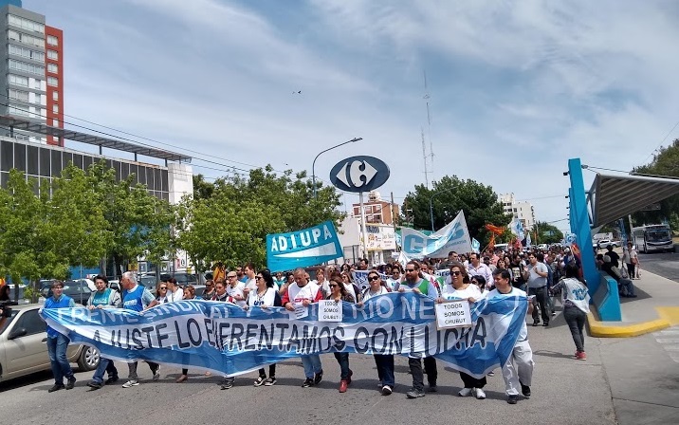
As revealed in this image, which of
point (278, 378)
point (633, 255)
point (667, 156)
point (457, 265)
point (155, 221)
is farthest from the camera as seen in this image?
point (667, 156)

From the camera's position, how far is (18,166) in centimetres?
4084

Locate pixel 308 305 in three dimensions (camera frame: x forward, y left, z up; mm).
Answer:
(8508, 459, -1390)

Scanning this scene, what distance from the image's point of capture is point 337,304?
8312mm

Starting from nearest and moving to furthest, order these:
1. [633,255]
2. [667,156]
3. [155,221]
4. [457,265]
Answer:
[457,265], [633,255], [155,221], [667,156]

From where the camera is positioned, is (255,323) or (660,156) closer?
(255,323)

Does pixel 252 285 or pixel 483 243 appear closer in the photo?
pixel 252 285

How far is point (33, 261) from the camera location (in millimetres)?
17484

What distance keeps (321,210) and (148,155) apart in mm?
21545

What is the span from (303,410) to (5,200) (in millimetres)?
15186

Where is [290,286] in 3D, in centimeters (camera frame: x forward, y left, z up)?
(887, 76, -114)

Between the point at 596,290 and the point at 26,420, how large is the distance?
12840mm

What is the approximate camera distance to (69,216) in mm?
19250

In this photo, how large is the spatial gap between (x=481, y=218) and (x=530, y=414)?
54.1 meters

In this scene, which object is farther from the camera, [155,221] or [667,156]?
[667,156]

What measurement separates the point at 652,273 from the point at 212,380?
2539 centimetres

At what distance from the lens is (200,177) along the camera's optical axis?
57594 millimetres

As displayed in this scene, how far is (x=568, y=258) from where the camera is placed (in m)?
21.2

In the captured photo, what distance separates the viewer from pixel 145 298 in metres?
9.83

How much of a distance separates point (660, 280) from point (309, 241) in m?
15.4

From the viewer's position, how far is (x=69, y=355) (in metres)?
10.8

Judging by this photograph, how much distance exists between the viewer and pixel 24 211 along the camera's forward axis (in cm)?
1775

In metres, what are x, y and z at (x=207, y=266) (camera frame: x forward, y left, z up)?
(27.56, 6.38, -2.58)
